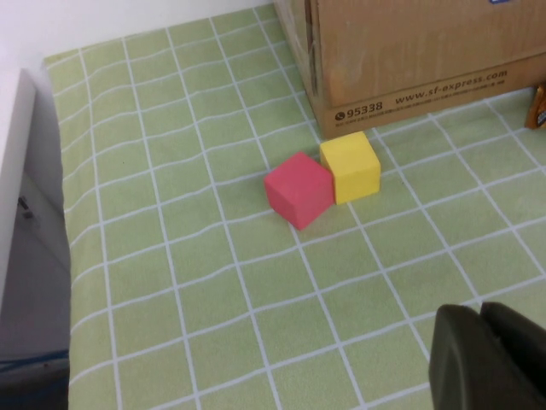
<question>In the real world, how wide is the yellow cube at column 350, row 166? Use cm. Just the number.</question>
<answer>3.8</answer>
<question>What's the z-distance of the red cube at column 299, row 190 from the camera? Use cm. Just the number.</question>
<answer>38.9</answer>
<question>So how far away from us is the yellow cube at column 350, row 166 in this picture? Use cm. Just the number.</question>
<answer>39.6</answer>
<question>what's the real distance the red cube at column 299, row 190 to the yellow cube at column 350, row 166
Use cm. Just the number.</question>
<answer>4.5</answer>
